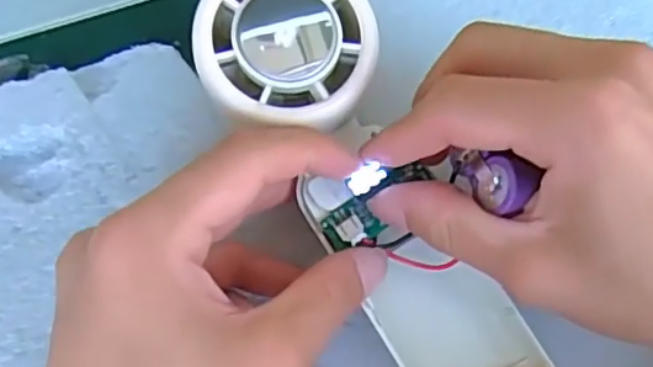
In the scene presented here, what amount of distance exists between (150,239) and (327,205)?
69 mm

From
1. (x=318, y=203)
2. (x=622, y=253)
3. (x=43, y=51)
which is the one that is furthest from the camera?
(x=43, y=51)

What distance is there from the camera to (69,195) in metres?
0.260

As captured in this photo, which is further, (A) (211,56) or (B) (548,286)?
(A) (211,56)

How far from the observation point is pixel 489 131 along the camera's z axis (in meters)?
0.178

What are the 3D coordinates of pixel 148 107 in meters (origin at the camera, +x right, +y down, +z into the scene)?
(-0.065, -0.028, 0.266)

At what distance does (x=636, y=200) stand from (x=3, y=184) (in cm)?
21.4

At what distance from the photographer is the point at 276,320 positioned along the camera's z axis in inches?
7.39

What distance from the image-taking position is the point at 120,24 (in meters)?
0.295

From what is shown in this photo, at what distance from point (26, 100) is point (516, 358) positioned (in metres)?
0.198

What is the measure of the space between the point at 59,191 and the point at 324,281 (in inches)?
4.40

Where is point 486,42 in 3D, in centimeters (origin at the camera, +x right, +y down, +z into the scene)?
(4.6, -4.1, 20.1)

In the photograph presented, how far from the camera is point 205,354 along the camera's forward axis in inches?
6.83

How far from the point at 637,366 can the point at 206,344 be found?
0.496 feet

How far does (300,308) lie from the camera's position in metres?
0.196

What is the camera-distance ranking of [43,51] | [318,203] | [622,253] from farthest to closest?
[43,51]
[318,203]
[622,253]

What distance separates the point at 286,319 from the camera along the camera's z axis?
0.624 feet

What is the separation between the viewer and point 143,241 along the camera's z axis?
174mm

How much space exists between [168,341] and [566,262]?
4.08 inches

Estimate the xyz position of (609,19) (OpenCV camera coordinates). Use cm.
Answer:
(11.3, -6.6, 27.6)

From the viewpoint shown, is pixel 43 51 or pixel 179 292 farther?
pixel 43 51

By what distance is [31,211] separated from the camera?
0.846 ft
